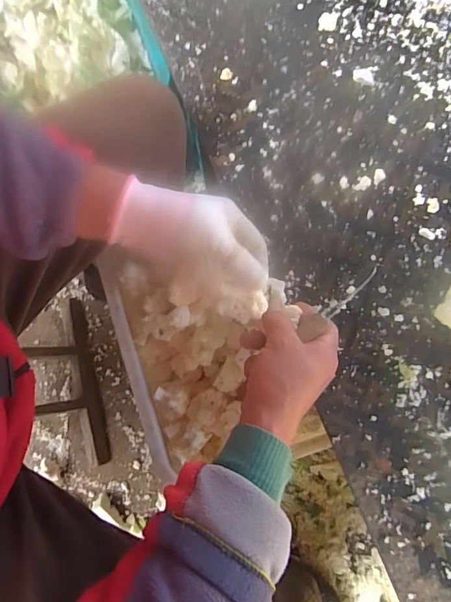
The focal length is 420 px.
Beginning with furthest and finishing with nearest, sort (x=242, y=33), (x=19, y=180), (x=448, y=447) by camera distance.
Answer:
(x=242, y=33) → (x=448, y=447) → (x=19, y=180)

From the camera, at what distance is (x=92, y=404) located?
2.584 ft

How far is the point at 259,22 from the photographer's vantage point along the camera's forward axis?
20.54 inches

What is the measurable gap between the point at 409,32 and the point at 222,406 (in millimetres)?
505

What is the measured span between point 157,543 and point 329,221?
34.4 centimetres

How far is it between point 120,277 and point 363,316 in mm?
297

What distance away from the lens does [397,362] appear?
0.422 metres

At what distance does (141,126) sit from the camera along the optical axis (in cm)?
40.7

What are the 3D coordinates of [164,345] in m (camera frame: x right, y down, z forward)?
(-0.078, 0.057, 0.532)

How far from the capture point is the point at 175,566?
256 millimetres

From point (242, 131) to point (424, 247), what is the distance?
24.1cm

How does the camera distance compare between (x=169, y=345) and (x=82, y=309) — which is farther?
(x=82, y=309)

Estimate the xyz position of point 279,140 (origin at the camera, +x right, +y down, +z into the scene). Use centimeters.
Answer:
(6.2, -18.4, 48.0)

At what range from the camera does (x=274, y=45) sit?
20.25 inches

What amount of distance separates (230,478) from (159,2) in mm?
571

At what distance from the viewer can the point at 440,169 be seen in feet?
1.503

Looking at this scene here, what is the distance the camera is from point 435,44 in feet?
1.643

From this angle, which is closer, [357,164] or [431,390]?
[431,390]

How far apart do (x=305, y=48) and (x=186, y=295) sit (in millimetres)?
361

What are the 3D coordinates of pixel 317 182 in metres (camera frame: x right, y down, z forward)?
(0.102, -0.131, 0.463)

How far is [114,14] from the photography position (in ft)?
2.399

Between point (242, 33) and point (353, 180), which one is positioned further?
point (242, 33)

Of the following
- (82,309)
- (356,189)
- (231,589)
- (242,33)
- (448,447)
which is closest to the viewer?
(231,589)
